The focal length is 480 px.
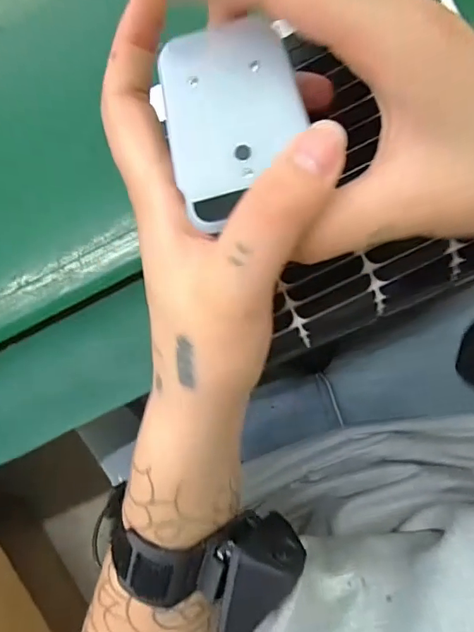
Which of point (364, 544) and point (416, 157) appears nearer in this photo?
point (416, 157)

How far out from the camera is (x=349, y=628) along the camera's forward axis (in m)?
0.225

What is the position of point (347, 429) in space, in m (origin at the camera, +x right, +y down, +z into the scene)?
(0.087, 0.089, 0.380)

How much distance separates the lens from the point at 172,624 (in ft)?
0.801

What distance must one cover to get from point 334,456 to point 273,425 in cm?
5.5

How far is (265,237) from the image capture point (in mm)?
140

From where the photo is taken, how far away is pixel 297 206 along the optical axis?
140 mm

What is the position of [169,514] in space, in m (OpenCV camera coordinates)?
(-0.030, 0.088, 0.212)

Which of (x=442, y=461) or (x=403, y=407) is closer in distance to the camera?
(x=442, y=461)

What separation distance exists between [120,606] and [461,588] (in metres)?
0.165

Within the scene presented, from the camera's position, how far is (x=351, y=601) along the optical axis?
23.9cm

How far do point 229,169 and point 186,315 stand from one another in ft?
0.162

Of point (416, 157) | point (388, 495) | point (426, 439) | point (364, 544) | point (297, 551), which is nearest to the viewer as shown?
point (416, 157)

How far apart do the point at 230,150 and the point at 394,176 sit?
0.172 ft

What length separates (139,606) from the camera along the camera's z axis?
0.783 feet

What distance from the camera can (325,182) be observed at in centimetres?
14.1

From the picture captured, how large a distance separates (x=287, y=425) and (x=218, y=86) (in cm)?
29.2

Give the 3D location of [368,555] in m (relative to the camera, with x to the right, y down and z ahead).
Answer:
(0.073, 0.133, 0.267)

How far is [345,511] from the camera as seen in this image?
0.318m

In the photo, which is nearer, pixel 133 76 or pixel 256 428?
pixel 133 76

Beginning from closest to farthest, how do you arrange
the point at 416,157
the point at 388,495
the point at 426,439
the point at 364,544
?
1. the point at 416,157
2. the point at 364,544
3. the point at 388,495
4. the point at 426,439

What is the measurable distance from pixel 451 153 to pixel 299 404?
0.289 m

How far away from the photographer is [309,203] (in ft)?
0.464
